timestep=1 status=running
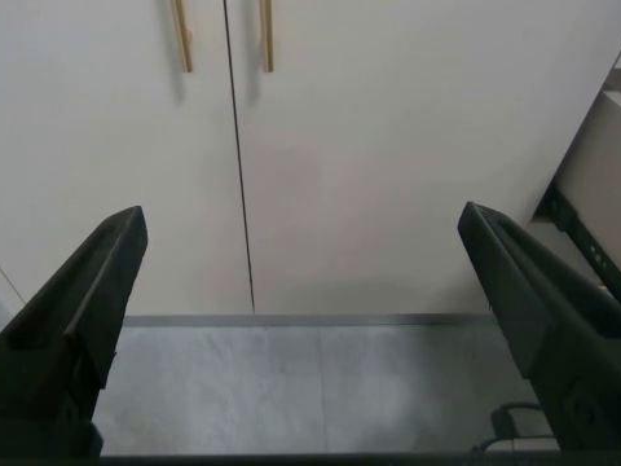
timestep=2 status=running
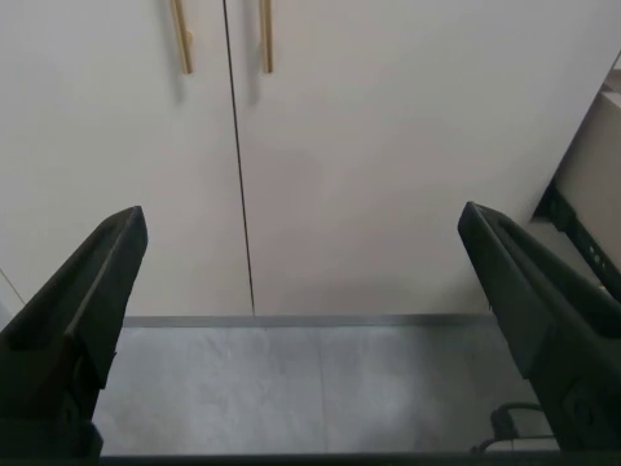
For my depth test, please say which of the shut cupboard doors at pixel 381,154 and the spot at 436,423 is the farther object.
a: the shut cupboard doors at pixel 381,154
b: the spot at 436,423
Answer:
b: the spot at 436,423
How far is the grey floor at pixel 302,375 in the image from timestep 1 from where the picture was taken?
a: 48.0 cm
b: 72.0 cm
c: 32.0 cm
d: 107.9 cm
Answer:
b: 72.0 cm
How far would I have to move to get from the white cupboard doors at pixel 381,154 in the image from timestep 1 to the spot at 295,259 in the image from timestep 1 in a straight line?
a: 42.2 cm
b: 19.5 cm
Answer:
b: 19.5 cm
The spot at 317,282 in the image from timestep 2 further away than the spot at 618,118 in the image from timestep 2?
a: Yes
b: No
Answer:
a: Yes
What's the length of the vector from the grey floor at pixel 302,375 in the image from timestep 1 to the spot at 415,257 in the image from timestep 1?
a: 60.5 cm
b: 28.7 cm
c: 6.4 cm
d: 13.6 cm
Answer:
b: 28.7 cm
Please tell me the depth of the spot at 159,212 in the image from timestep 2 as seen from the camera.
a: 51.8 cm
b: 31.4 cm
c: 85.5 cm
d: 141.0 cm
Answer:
a: 51.8 cm
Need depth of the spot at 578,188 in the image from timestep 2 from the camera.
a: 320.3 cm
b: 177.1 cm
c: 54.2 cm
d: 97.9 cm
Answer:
c: 54.2 cm
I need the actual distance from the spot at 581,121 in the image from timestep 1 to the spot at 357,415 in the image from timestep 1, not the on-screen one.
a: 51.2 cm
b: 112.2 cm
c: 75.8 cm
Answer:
a: 51.2 cm
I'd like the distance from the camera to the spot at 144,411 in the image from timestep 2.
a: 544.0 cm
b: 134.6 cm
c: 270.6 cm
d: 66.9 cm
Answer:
d: 66.9 cm
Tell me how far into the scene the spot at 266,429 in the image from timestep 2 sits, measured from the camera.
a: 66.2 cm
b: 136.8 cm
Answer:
a: 66.2 cm
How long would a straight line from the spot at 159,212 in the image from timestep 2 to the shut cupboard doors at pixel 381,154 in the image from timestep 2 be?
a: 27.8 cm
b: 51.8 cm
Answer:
a: 27.8 cm
